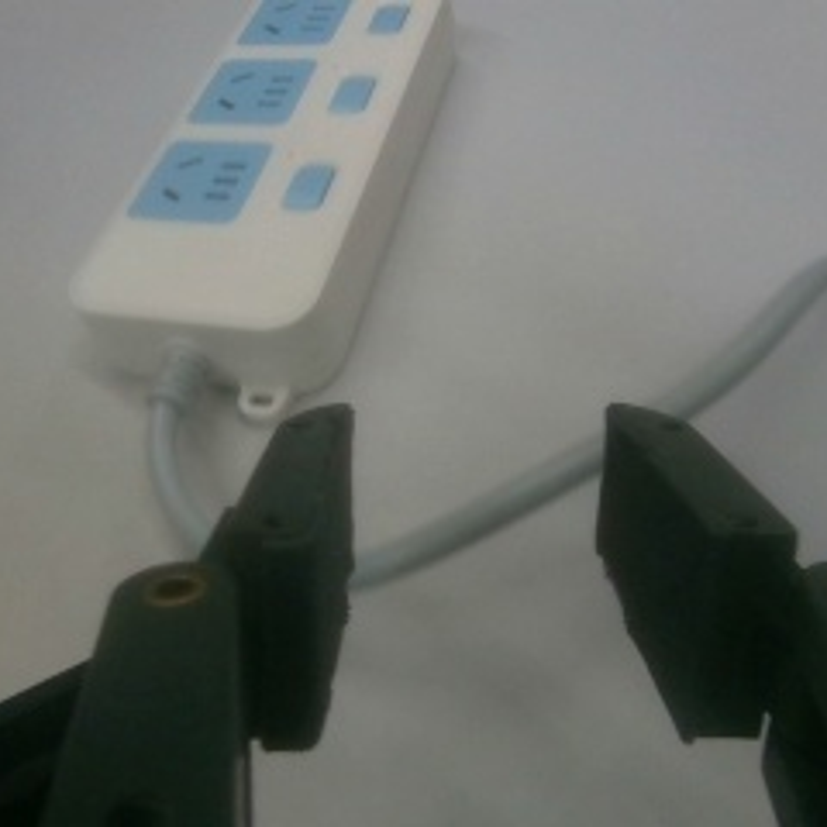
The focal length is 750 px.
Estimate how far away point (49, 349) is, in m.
0.224
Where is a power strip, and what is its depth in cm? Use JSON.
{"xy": [239, 249], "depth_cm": 19.5}
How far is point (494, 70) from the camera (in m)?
0.273
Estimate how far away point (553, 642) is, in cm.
15.7
